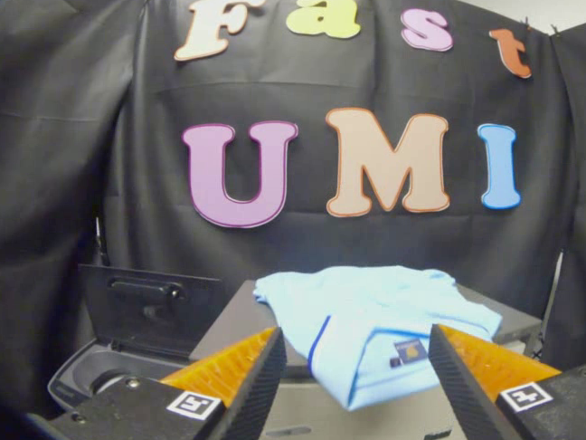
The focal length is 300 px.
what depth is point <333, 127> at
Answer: roughly 68.6 cm
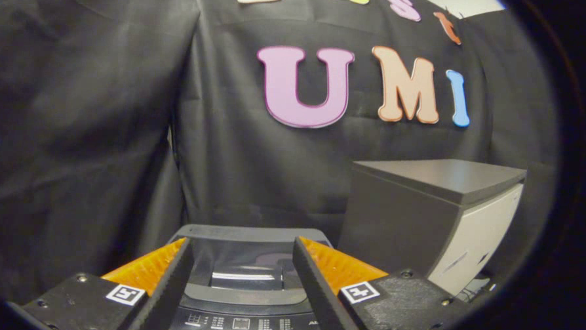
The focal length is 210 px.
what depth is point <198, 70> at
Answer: roughly 55.8 cm
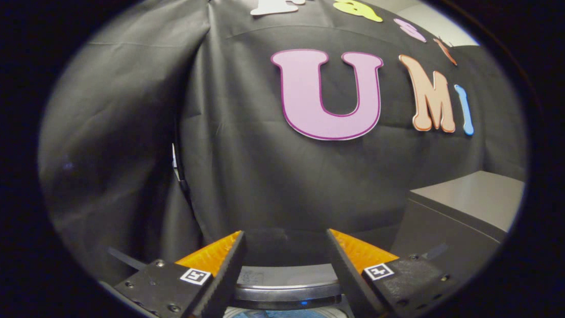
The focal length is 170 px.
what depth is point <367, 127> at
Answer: roughly 40.2 cm
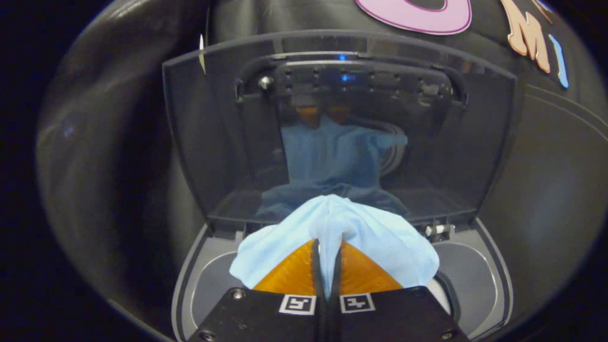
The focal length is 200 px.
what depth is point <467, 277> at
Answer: roughly 14.0 cm
